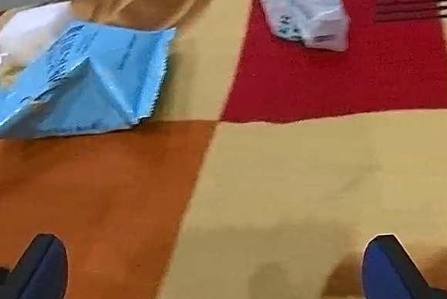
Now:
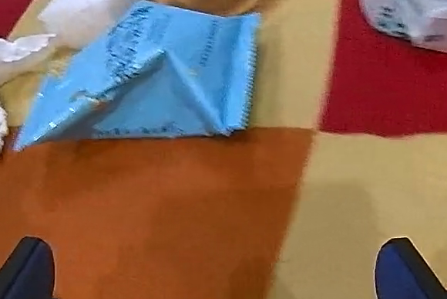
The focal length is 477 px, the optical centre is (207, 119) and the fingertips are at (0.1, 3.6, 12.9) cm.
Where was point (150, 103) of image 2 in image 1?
[81, 104]
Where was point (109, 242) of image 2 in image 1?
[45, 221]
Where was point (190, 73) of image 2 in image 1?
[110, 77]
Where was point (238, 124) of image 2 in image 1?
[146, 116]
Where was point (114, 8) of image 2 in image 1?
[56, 29]
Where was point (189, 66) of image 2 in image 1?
[110, 71]
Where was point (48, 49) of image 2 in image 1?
[3, 66]
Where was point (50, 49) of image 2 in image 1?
[4, 67]
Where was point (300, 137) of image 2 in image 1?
[206, 127]
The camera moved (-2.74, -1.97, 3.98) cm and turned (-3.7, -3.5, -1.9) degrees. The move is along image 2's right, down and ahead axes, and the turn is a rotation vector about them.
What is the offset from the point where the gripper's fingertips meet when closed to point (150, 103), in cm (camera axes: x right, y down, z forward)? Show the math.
Match in image 1: (81, 104)
Lens distortion: too large to triangulate
Depth by eye: about 21.8 cm
Right of the camera = (x - centre x) * depth / focal length = (150 - 207) * 21.8 / 477 = -2.6 cm
Down from the camera = (y - centre y) * depth / focal length = (103 - 119) * 21.8 / 477 = -0.7 cm
From the fingertips = (right, down, depth) - fingertips = (-2.6, -0.7, 21.8) - (0.1, 3.6, 12.9) = (-2.7, -4.3, 8.9) cm
Between the fingers? no
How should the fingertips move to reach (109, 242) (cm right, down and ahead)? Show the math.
Match in image 1: (45, 221)
Lens distortion: large, but it mostly cancels out here
Corrected for the turn = (45, 221) rotated by (3.7, 3.5, 1.9) degrees = (76, 183)
Parallax in y = 183 - 242 = -59 px
Pixels from centre = 183 - 119 = 64 px
Depth = (focal length * move down - pixels from centre * move ahead) / parallax = (477 * (-1.97) - 64 * 3.98) / (-59) = (-939.69 - 254.72) / (-59) = -1194.41 / (-59) = 20.2 cm
Right of the camera: about -4.3 cm
Down from the camera: about 5.4 cm
From the fingertips = (right, down, depth) - fingertips = (-4.3, 5.4, 20.2) - (0.1, 3.6, 12.9) = (-4.4, 1.8, 7.3) cm
Between the fingers? no
